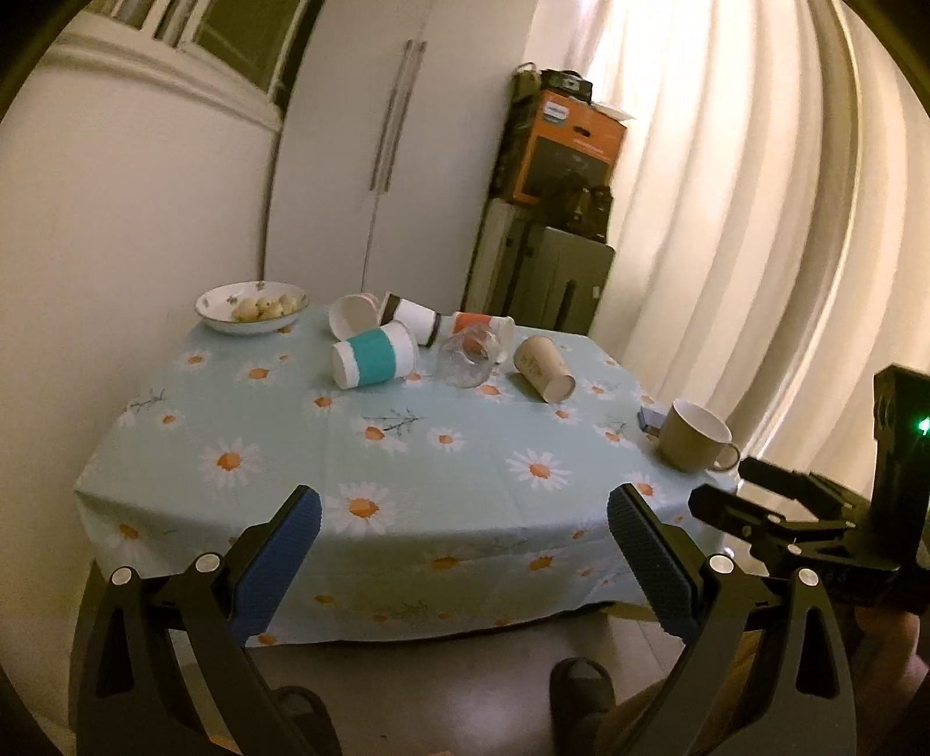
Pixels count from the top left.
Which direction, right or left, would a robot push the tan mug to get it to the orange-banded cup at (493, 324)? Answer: left
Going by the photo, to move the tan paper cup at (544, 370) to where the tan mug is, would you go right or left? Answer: right
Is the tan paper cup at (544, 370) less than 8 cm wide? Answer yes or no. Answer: Yes
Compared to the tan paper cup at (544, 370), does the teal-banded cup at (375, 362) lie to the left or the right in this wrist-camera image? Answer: left
